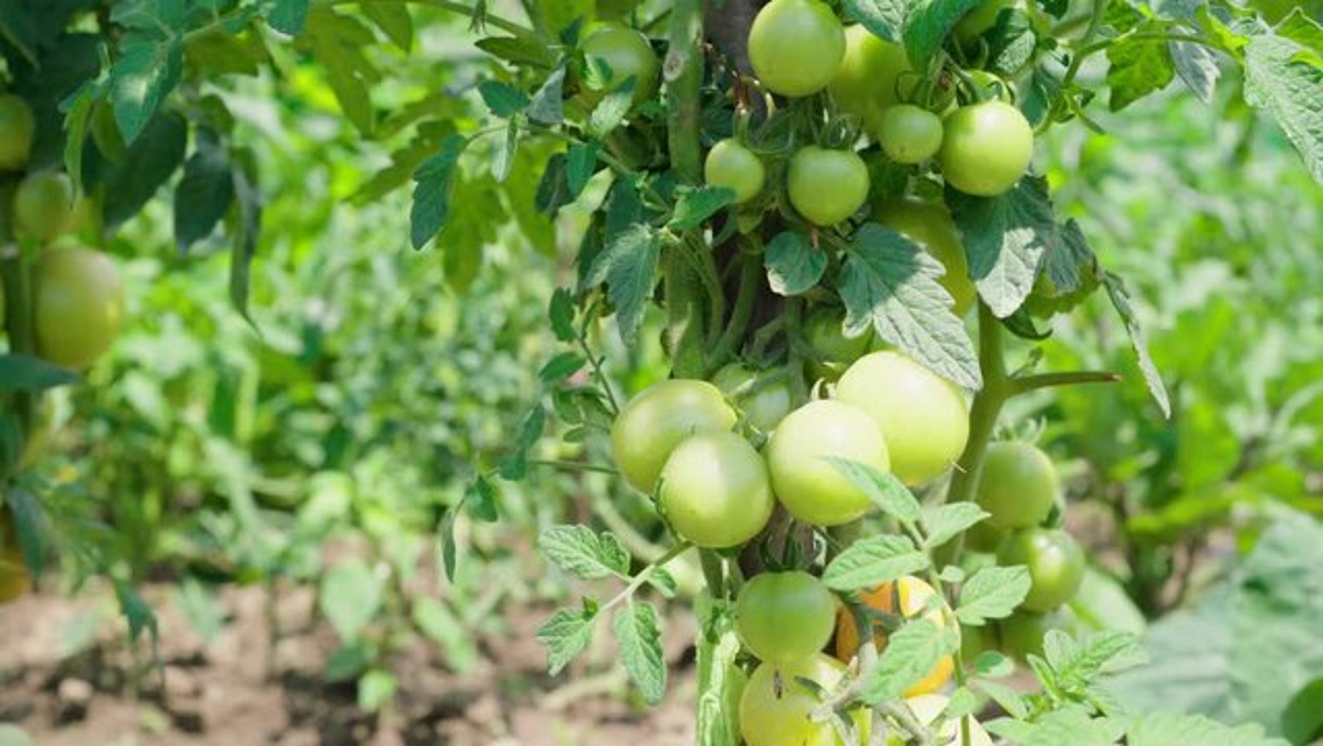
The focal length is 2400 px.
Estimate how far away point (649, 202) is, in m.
1.113
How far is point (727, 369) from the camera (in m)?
1.118
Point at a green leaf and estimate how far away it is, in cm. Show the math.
Position in the image: (905, 303)
Opposite edges: (854, 241), (976, 388)
Span in pixels = sqrt((976 - 854)**2 + (388 - 241)**2) = 191 px
Actual span ~ 8.5 cm
Depth = focal length * actual span / span in pixels = 2400 * 8.5 / 191 = 106.8 cm
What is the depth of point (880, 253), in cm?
108.3
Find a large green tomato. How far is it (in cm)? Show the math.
Position in the image: (909, 413)
Opposite edges: (862, 357), (953, 463)
Span in pixels = sqrt((953 - 862)**2 + (463 - 357)**2) = 140 px
Actual span ~ 6.2 cm
Depth = focal length * actual span / span in pixels = 2400 * 6.2 / 140 = 106.3 cm
